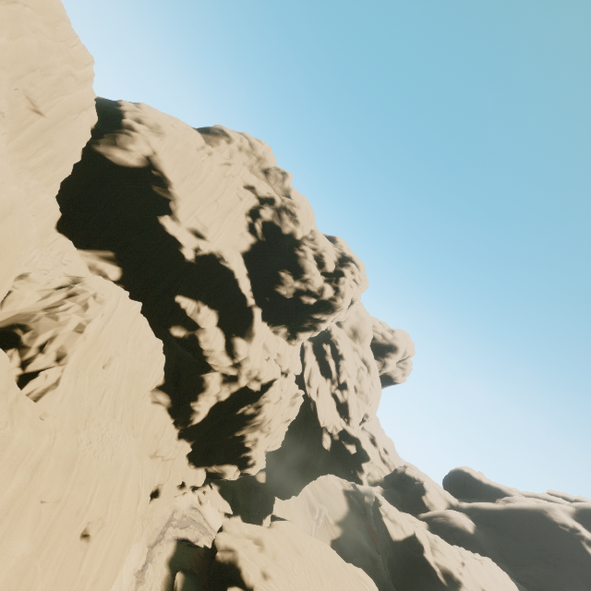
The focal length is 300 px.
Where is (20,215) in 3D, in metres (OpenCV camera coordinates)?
(-13.98, -4.07, 15.04)

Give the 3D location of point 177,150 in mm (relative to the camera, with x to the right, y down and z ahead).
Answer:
(-12731, -15627, 31953)

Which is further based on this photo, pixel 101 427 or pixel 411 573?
pixel 411 573

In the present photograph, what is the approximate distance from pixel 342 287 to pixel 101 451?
32679mm

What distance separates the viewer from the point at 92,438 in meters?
15.3

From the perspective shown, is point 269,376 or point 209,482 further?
point 209,482

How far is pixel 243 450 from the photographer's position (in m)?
36.9

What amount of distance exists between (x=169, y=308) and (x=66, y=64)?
2210 cm

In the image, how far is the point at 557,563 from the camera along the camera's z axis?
62562mm

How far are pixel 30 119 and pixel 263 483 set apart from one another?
5026 cm

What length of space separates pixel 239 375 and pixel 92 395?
17.3m

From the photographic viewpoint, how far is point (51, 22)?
22.3 m

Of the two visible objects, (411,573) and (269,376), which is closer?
(269,376)

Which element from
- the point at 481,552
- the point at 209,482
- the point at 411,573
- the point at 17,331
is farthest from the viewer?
the point at 481,552

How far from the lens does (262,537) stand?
2831cm

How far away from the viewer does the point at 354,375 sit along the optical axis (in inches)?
2436

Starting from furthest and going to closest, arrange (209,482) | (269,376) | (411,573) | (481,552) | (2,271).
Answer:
(481,552) → (411,573) → (209,482) → (269,376) → (2,271)

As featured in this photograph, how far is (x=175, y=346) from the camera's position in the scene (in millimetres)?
35125

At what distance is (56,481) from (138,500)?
16.5 feet

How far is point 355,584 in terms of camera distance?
95.2 feet

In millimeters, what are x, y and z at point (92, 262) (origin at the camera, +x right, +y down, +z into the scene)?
(-19817, -3205, 28891)

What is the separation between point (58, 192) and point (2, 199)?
17.9m

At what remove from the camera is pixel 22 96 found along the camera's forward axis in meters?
20.7
